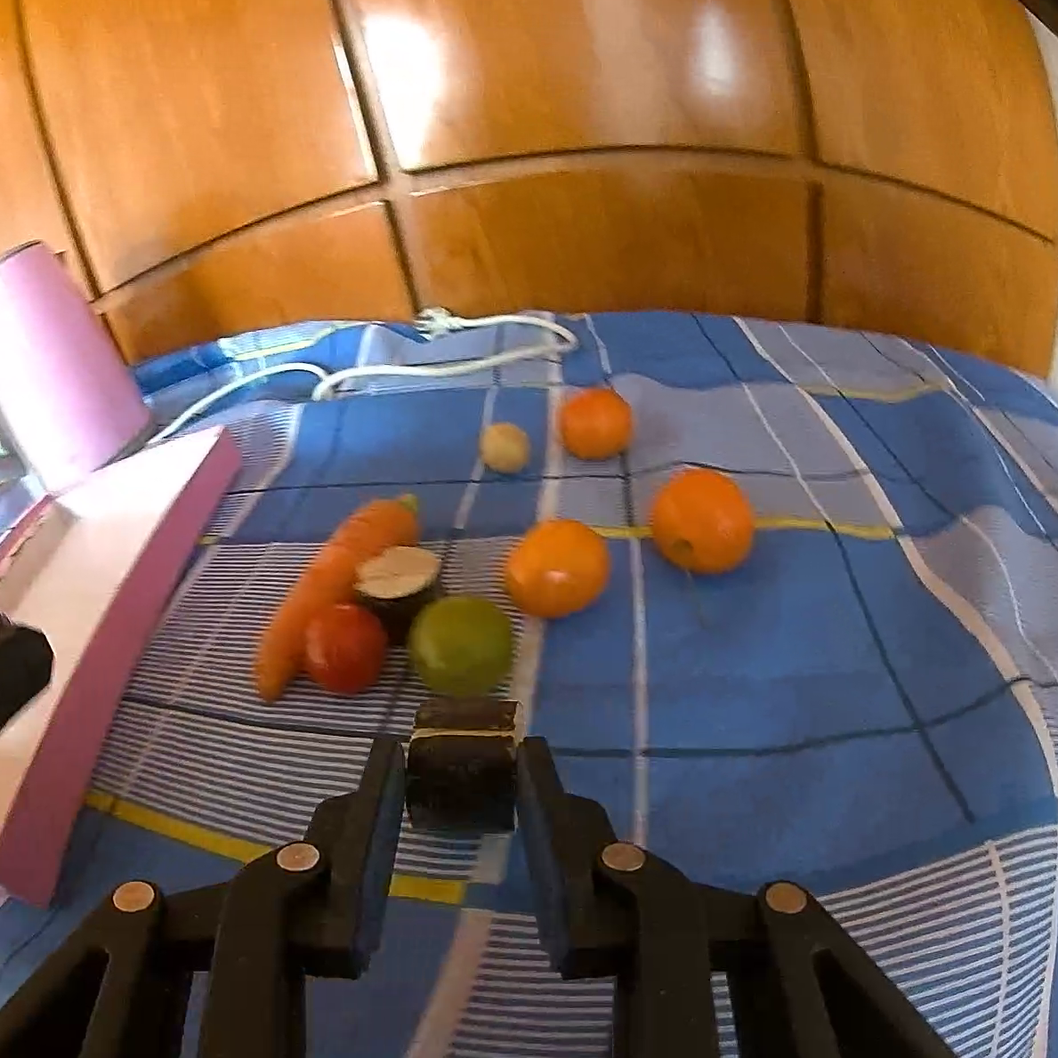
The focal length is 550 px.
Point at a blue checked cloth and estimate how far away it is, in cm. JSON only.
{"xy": [922, 714], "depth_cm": 13.0}
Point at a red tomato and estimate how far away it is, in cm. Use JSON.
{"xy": [343, 637], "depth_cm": 17.9}
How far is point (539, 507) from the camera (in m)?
0.25
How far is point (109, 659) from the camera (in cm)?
19.9
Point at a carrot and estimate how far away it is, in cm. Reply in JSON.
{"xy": [378, 525], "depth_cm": 21.9}
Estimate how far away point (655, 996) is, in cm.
4.9
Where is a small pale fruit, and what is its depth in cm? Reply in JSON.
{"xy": [502, 444], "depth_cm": 26.9}
